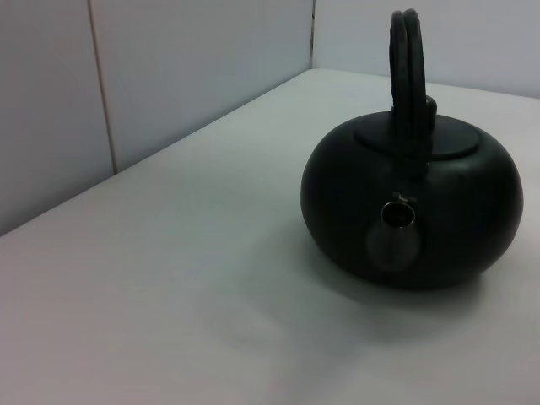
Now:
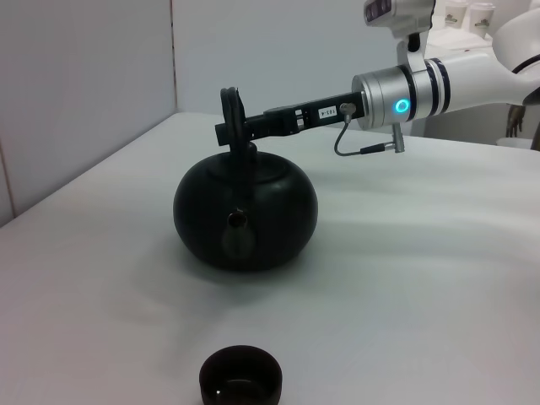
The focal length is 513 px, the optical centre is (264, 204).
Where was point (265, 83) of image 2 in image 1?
[426, 35]
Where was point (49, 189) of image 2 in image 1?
[154, 146]
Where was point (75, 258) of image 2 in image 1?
[170, 236]
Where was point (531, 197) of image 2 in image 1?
out of view
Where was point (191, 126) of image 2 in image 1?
[327, 86]
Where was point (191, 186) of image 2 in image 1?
[330, 155]
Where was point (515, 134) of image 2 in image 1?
out of view
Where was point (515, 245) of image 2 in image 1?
out of view
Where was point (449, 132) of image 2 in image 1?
out of view
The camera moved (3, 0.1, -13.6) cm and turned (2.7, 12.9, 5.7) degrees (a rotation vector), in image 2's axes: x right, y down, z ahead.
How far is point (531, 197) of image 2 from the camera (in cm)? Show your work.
In image 1: out of view, so can't triangulate
Estimated depth ≈ 61.6 cm
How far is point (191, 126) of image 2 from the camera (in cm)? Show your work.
In image 1: (327, 86)
Lens distortion: small
Without the rotation = (327, 86) rotated by (-2.7, -12.9, -5.7) degrees = (200, 111)
Shift in y = 111 − 126 = -15 px
Pixels from centre = 111 − 204 = -93 px
Depth = (focal length × move down − pixels from centre × move ahead) / shift = (513 × 0.1 − (-93) × (-13.6)) / (-15) = (51.3 − 1264.8) / (-15) = -1213.5 / (-15) = 80.9 cm
